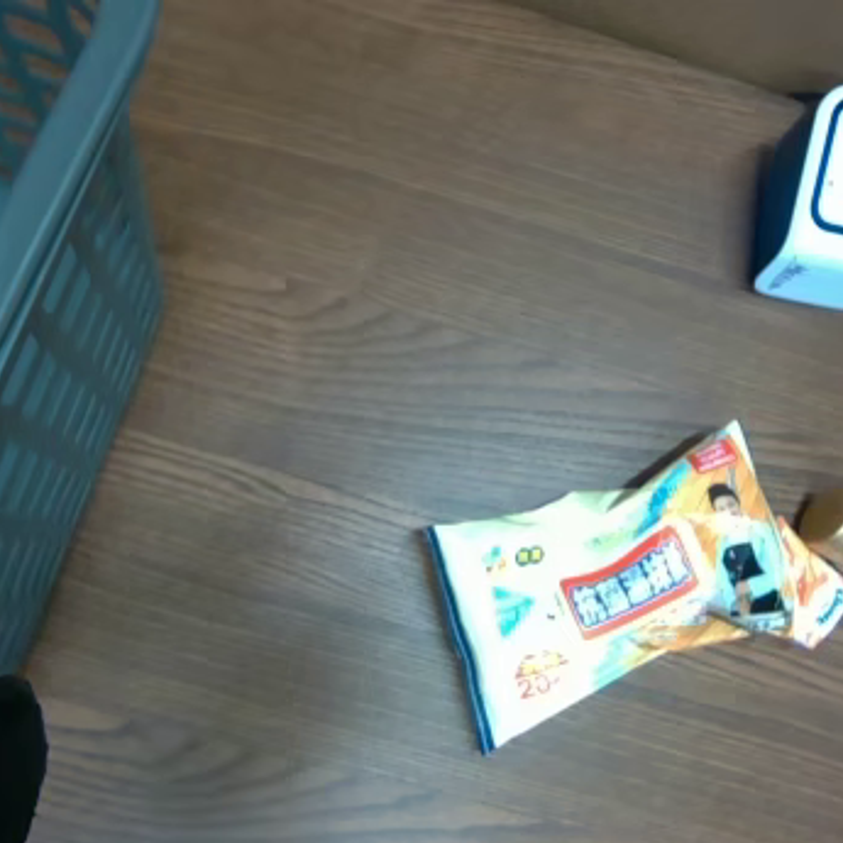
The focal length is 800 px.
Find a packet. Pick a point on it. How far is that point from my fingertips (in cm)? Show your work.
Where the fingertips would meet: pixel (437, 723), depth ≈ 9.5 cm
Packet: pixel (614, 577), depth ≈ 47.1 cm
Forward = object depth - fingertip depth = 47.1 - 9.5 = 37.6 cm
Right of the fingertips ≈ 10.1 cm
Down from the fingertips ≈ 4.7 cm
Distance = sqrt(forward^2 + right^2 + down^2) = sqrt(37.6^2 + 10.1^2 + 4.7^2) = 39.2 cm
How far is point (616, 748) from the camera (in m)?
0.496
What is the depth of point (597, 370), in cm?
53.9
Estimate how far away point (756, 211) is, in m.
0.577
